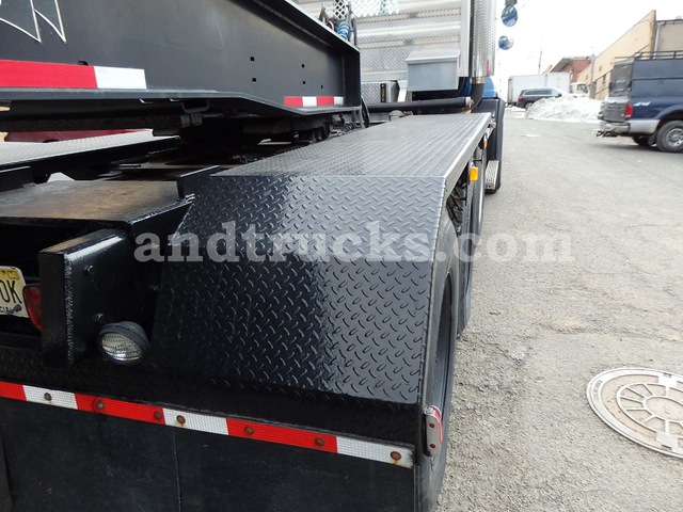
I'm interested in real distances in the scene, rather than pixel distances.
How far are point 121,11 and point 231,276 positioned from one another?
2.91ft

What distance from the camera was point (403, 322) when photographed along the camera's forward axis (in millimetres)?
1289

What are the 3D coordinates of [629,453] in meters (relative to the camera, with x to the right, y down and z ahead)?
(1.38, 0.95, 2.50)

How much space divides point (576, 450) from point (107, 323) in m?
2.24

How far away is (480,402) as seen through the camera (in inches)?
116

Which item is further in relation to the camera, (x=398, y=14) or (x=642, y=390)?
(x=398, y=14)

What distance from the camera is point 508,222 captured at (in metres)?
6.79

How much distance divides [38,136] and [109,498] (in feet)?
16.1

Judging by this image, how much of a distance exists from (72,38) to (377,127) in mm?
2818

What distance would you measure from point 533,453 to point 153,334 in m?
1.94

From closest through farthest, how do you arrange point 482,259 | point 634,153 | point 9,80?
point 9,80 → point 482,259 → point 634,153

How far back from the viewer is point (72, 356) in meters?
1.30

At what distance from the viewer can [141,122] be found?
7.58 ft

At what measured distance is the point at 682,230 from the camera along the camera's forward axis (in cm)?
622

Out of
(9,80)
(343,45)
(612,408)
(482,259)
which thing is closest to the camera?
(9,80)

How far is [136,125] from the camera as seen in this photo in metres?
2.28

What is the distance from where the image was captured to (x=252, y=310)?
1.38 meters

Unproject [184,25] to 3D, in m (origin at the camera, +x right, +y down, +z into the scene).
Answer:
(-0.57, -0.84, 1.88)

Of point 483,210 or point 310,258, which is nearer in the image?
point 310,258

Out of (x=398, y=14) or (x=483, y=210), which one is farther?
(x=483, y=210)

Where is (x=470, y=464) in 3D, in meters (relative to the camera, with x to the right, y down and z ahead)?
(0.61, 0.99, 2.47)

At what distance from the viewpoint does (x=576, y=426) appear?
2.72 m

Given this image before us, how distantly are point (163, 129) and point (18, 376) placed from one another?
1.38 metres
